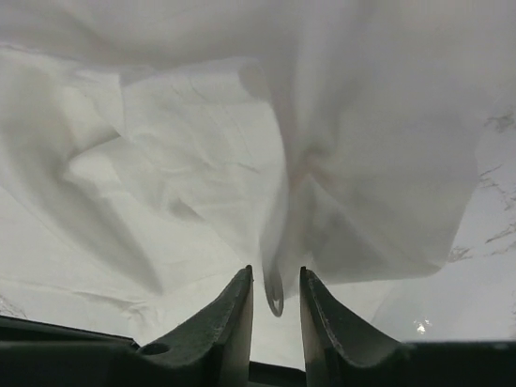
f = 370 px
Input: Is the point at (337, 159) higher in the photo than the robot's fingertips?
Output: Yes.
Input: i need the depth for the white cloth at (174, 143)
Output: About 0.170 m from the camera.
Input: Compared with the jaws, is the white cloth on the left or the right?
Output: Left, that's it.
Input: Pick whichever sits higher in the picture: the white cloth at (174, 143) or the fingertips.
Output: The white cloth at (174, 143) is higher in the picture.
